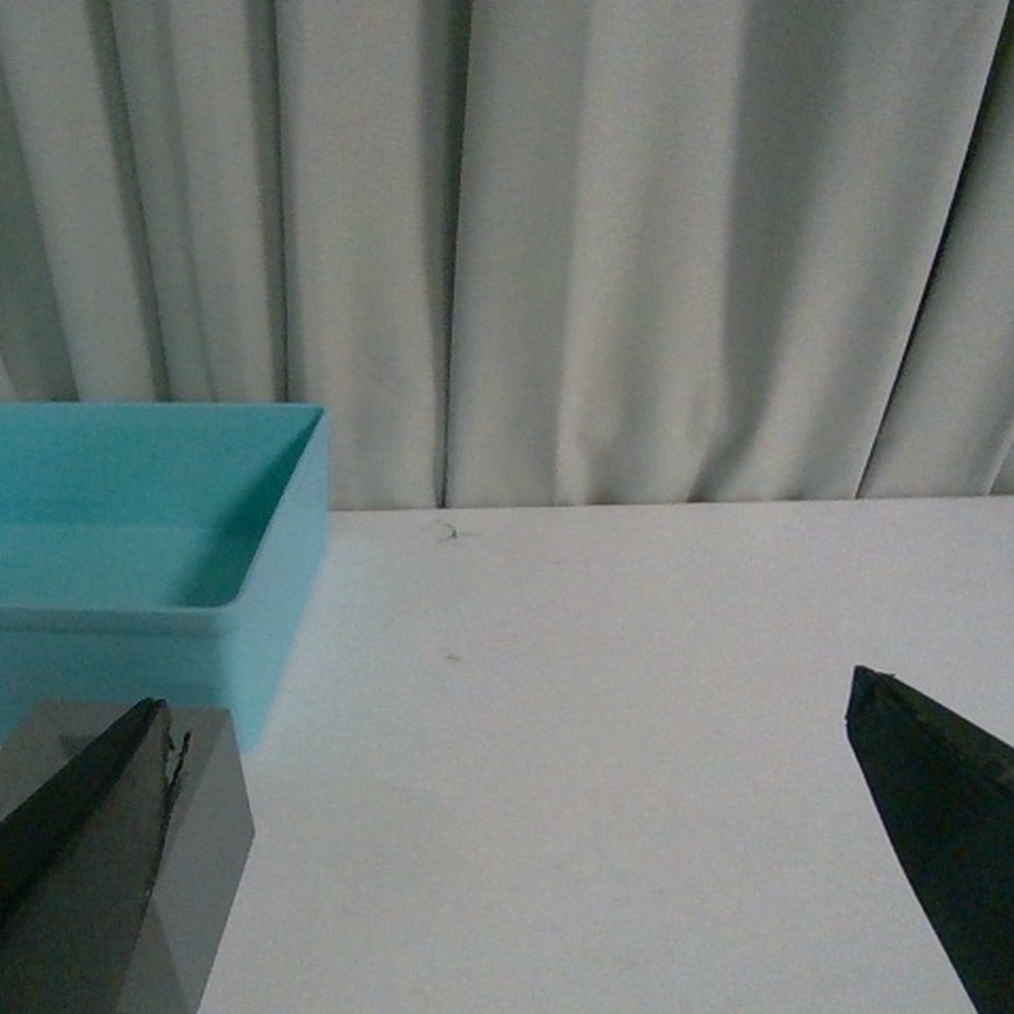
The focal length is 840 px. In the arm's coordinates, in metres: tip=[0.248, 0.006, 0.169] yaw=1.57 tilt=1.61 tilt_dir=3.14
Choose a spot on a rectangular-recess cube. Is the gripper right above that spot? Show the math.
Rectangular-recess cube: at (212, 835)
Spot straight below the gripper: below the image
Offset right in the image: about -0.093 m
Offset up in the image: about 0.160 m
Image right, in the arm's axes = (cos(yaw), sin(yaw)) = (cos(1.57), sin(1.57)) = (0.001, 1.000)
Image up, in the arm's axes = (-sin(yaw), cos(yaw)) = (-1.000, 0.001)
Move = offset right * image right + offset up * image up = -0.093 * (0.001, 1.000) + 0.160 * (-1.000, 0.001) = (-0.160, -0.093) m
Target = tip + move = (0.248, 0.006) + (-0.160, -0.093) = (0.088, -0.087) m
Distance to move = sqrt((-0.160)^2 + (-0.093)^2) = 0.185 m
Lined up (within 0.02 m)? 0.185 >= 0.02, so no
